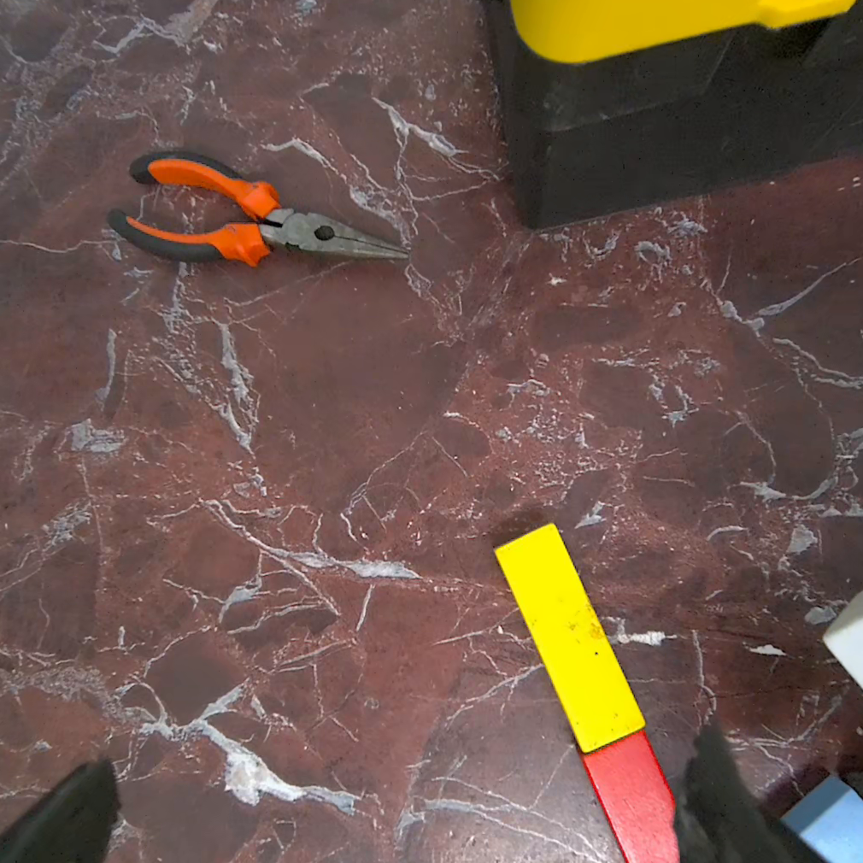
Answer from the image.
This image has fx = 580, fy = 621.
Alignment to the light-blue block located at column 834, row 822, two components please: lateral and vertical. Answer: Right by 7.1 inches, down by 5.6 inches.
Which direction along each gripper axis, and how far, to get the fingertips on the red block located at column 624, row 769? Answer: Right by 3.9 inches, down by 5.3 inches, forward by 4.0 inches.
